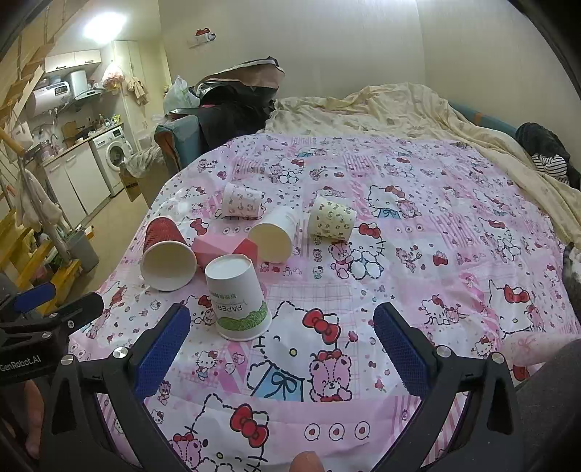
Estimate the distance from the camera to the point at 280,184.
Answer: Around 569 millimetres
I'm checking: the red ribbed cup seen at 165,252 further than 600 millimetres from the camera?
Answer: No
Find the distance between the pink block seen at 218,249 and the point at 434,80.
Answer: Around 1934 millimetres
For this image, determine the depth of the pink block seen at 218,249.
Answer: Around 303 millimetres
If I drew a straight line from the white paper cup seen at 238,296 to the red ribbed cup seen at 165,252, how long would it be?
Answer: Around 145 millimetres
Give me the range from the camera to the white paper cup seen at 238,296.
Answer: Around 222 millimetres
